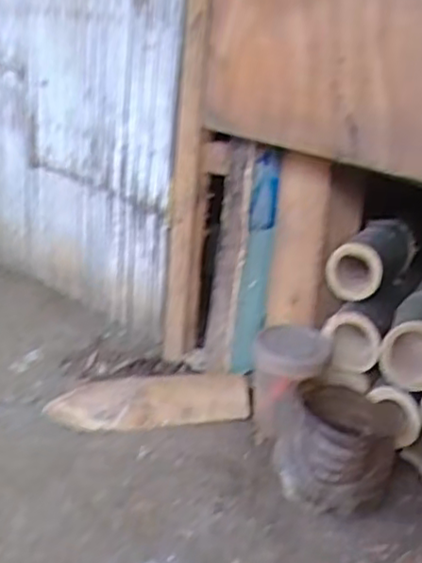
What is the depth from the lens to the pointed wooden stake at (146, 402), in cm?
97.6
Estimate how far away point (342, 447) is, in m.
0.814
